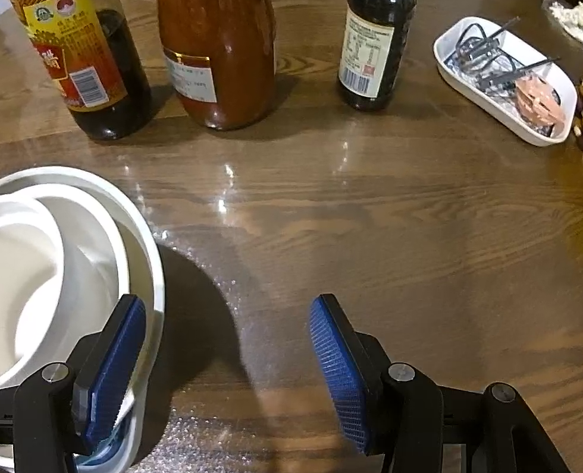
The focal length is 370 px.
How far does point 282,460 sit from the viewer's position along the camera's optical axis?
16.3 centimetres

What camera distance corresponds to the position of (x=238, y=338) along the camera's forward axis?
0.191 metres

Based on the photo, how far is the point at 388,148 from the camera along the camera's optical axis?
0.253m

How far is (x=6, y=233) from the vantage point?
0.132m

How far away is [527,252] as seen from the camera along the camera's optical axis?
0.221 metres

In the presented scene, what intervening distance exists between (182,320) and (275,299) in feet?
0.173

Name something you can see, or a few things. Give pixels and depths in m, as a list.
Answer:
- small dark bottle (379, 21): 0.194 m
- vinegar bottle (72, 38): 0.159 m
- white bowls (7, 276): 0.143 m

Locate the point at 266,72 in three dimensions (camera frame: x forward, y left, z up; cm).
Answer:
(22.1, 1.4, 10.6)

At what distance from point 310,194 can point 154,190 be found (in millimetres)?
103

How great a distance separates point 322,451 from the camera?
0.166 m

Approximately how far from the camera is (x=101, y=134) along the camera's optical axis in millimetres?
236

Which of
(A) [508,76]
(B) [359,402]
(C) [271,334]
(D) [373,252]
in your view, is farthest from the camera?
(A) [508,76]

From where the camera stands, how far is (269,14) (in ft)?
0.625

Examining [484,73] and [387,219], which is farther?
[484,73]

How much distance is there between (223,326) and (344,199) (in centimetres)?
10.8

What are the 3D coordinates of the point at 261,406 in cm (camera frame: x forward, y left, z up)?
(17.6, 1.3, -8.8)

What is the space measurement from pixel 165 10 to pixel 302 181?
13.6 cm

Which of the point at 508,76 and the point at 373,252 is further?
the point at 508,76
